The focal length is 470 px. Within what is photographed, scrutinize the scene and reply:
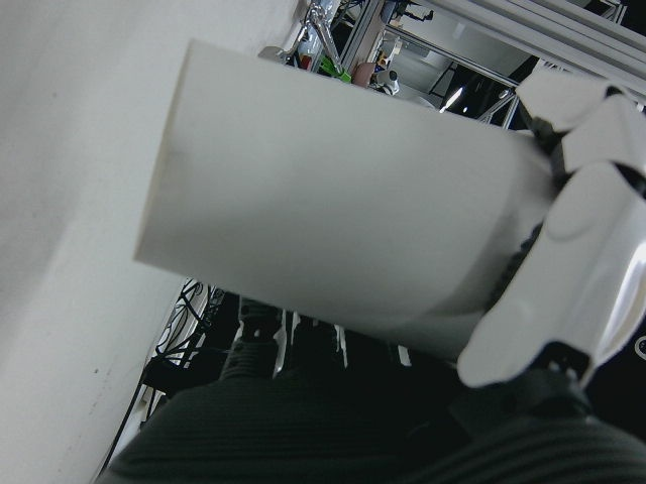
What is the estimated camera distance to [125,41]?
0.722ft

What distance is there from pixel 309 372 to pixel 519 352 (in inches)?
1.57

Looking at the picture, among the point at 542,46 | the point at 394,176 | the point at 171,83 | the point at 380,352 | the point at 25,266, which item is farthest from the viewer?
the point at 542,46

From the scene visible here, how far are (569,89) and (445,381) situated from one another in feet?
0.22

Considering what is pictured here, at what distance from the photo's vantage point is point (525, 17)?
0.55 metres

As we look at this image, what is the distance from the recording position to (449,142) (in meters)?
0.11

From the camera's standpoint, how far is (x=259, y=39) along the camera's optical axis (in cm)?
42.0

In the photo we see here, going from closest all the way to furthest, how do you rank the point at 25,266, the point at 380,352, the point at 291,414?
the point at 291,414 < the point at 380,352 < the point at 25,266

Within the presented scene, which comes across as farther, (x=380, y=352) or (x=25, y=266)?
(x=25, y=266)

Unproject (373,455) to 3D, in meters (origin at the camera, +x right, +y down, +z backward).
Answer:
(0.008, 0.034, -0.075)

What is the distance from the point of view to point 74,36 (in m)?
0.18

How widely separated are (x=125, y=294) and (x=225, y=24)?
21.3 cm

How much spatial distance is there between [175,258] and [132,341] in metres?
0.35

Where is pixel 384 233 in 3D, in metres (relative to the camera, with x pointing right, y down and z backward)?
(0.014, -0.003, -0.107)

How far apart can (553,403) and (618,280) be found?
0.074ft

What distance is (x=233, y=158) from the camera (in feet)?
0.34

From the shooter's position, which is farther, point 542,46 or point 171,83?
point 542,46

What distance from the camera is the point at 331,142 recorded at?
0.347 feet

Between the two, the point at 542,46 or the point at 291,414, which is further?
the point at 542,46

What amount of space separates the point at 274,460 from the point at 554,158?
0.257 ft

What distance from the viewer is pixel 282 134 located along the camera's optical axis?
0.345 feet

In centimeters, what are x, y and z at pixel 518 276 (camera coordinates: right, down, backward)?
(3.5, 0.6, -8.4)

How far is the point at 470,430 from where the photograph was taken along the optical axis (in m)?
0.07
